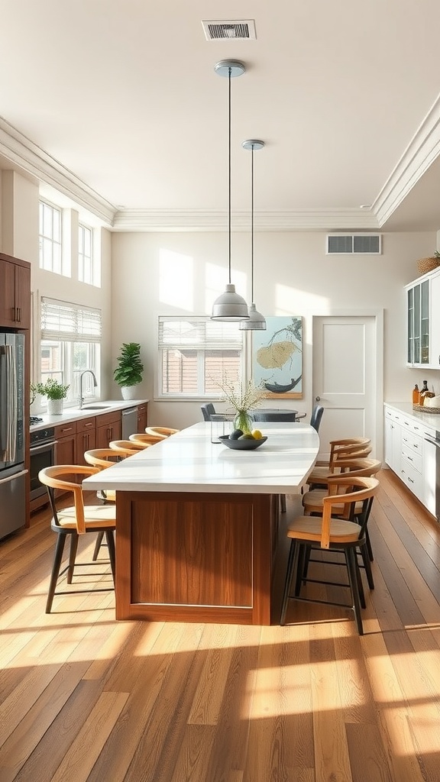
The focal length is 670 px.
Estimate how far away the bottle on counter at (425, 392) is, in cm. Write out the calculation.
Edge pixels: (423, 380), (423, 404)
Physical size ~ 28.2 cm
Apparent size = 404 - 380 = 24 px
Depth = focal length * physical size / apparent size = 670 * 28.2 / 24 = 787.2 cm
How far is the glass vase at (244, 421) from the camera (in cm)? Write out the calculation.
Edge pixels: (243, 411), (243, 433)
Physical size ~ 16.0 cm
Apparent size = 433 - 411 = 22 px
Depth = focal length * physical size / apparent size = 670 * 16.0 / 22 = 487.3 cm
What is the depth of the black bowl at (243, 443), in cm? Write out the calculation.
Edge pixels: (219, 440), (265, 441)
Physical size ~ 32.7 cm
Apparent size = sqrt((265 - 219)**2 + (441 - 440)**2) = 46 px
Depth = focal length * physical size / apparent size = 670 * 32.7 / 46 = 476.3 cm
